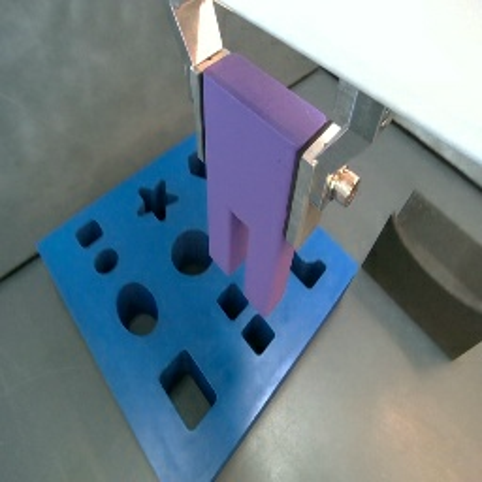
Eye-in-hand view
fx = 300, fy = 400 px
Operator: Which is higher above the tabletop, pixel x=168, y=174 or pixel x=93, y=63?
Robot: pixel x=93, y=63
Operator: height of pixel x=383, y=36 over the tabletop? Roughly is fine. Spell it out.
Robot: ten inches
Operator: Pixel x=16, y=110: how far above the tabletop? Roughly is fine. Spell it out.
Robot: three inches
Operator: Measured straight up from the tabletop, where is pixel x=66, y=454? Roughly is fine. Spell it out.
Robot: zero inches
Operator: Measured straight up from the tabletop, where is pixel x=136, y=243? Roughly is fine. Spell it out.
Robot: two inches
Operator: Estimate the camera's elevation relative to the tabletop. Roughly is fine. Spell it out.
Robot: eleven inches
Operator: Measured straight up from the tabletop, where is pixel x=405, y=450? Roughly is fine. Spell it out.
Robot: zero inches
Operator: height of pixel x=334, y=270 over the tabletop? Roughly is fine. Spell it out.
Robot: two inches
